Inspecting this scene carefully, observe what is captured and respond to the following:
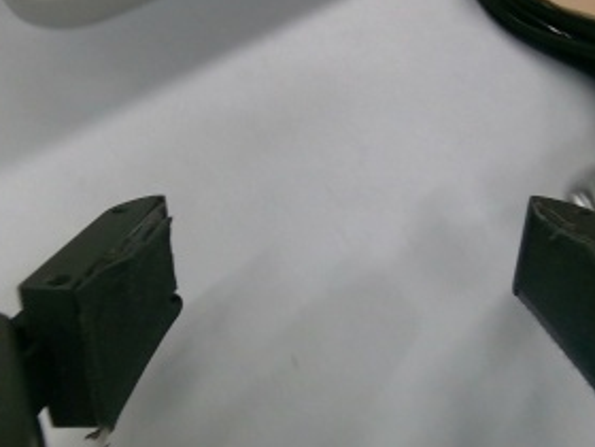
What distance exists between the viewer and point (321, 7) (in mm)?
180

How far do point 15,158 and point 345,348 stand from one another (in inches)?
4.41

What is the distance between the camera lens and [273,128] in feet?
0.497

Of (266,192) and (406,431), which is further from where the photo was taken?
(266,192)

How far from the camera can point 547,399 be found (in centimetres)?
11.6

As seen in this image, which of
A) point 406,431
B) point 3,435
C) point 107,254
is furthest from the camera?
point 406,431

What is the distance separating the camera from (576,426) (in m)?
0.113

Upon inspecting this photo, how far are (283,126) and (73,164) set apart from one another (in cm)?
6.5

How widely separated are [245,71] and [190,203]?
55mm

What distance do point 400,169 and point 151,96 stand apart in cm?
8.5

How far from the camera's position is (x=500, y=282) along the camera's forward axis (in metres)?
0.130

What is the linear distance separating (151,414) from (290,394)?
0.033 m

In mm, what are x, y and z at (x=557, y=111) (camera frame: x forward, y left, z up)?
(162, -93, 40)

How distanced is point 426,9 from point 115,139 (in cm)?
12.8

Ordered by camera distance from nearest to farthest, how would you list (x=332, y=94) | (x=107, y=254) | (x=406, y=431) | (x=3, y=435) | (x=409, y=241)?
1. (x=3, y=435)
2. (x=107, y=254)
3. (x=406, y=431)
4. (x=409, y=241)
5. (x=332, y=94)

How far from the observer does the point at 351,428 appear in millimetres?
111

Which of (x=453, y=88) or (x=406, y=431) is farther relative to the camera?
(x=453, y=88)

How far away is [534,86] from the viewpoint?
16.7 cm

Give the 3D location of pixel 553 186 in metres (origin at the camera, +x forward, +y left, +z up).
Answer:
(0.147, -0.084, 0.012)

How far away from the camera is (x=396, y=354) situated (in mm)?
120

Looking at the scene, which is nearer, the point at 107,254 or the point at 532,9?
the point at 107,254

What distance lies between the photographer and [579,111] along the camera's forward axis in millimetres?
162

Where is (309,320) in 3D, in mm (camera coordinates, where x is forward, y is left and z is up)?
(123, -3, -26)
